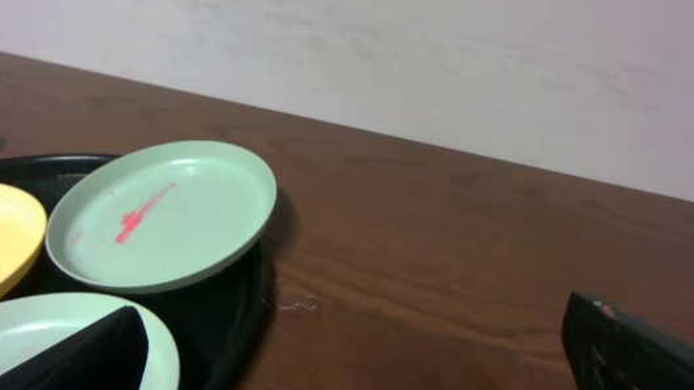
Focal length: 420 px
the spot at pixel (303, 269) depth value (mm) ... 362
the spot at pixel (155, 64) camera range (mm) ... 664
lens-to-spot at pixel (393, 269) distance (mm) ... 377
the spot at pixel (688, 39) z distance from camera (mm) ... 474
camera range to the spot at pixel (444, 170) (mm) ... 554
